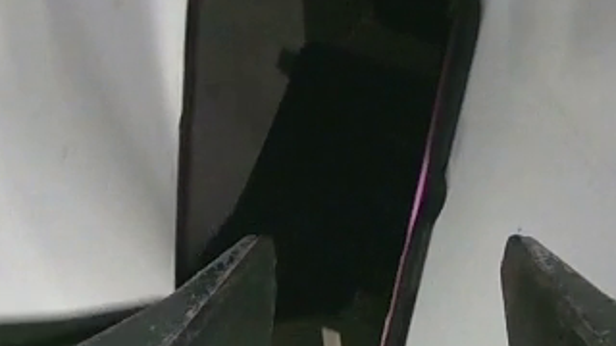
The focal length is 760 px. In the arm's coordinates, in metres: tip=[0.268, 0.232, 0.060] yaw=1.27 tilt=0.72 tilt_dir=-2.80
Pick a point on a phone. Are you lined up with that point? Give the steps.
Phone: at (332, 27)
Spot straight below the gripper: (475, 182)
Gap right in the picture ≈ -0.035 m
Gap up in the picture ≈ 0.036 m
Picture right, in the arm's axes = (cos(yaw), sin(yaw)) = (cos(1.27), sin(1.27)) = (0.296, 0.955)
Picture up, in the arm's axes = (-sin(yaw), cos(yaw)) = (-0.955, 0.296)
Move = gap right * picture right + gap up * picture up = -0.035 * (0.296, 0.955) + 0.036 * (-0.955, 0.296) = (-0.045, -0.023) m
New position = tip + move = (0.268, 0.232) + (-0.045, -0.023) = (0.223, 0.209) m
Distance to move = sqrt((-0.045)^2 + (-0.023)^2) = 0.051 m
Lined up (within 0.02 m)? 0.051 >= 0.02, so no
